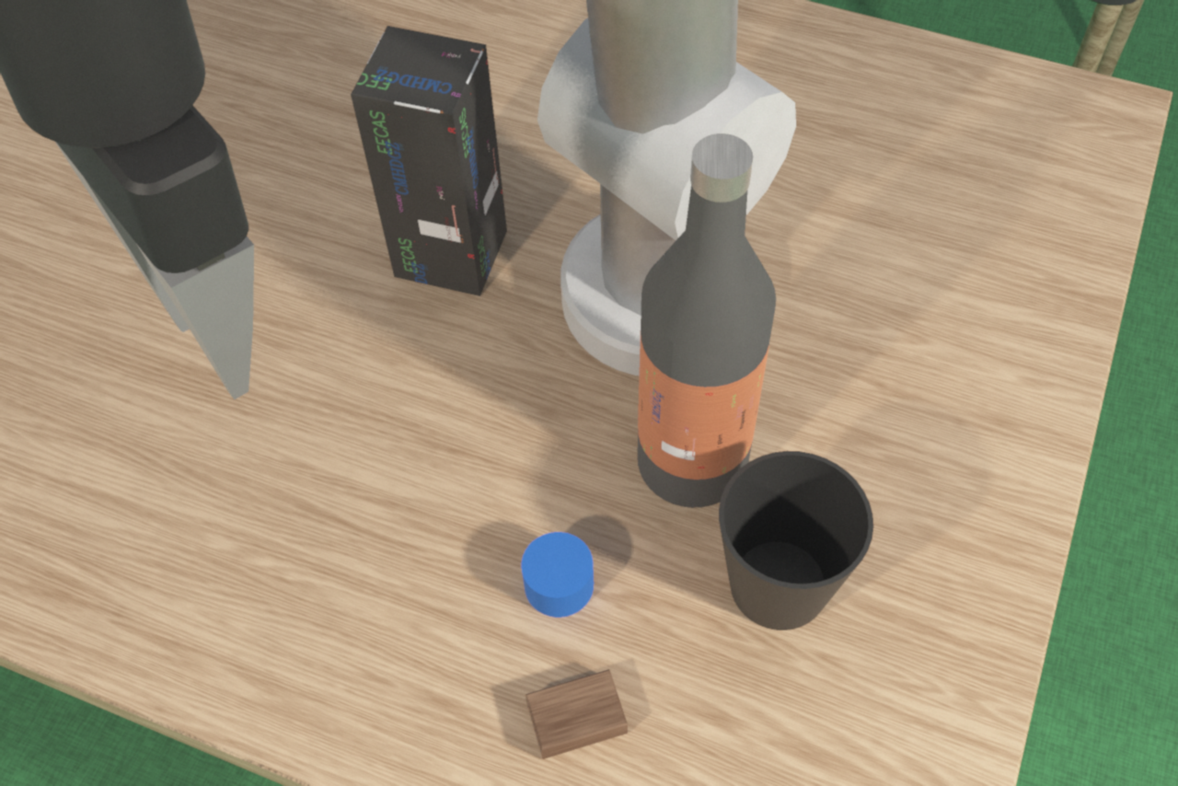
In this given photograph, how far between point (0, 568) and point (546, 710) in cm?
37.8

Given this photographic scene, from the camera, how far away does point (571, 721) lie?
773 mm

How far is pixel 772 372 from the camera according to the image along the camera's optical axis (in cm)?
92.6

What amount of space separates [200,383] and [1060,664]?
1.054 meters

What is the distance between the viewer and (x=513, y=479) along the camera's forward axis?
883mm

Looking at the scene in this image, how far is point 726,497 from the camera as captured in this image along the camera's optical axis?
766mm

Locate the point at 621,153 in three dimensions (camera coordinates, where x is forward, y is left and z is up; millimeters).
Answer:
(767, -19, 142)

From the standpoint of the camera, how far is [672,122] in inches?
29.28

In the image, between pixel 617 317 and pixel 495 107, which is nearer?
pixel 617 317

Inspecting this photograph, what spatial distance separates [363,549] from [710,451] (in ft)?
0.789

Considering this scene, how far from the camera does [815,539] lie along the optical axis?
2.725 ft

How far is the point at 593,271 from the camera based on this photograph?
93.4 cm

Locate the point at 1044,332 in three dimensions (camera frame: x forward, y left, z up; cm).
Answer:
(94.0, -33.0, 4.4)

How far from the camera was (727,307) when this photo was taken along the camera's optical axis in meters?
0.697

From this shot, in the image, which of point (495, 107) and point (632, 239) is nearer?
point (632, 239)

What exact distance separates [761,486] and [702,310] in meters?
0.150

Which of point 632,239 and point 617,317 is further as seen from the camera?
point 617,317

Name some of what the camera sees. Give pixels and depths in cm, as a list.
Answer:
- cylinder (558, 574): 81.1 cm
- bottle (704, 337): 70.7 cm
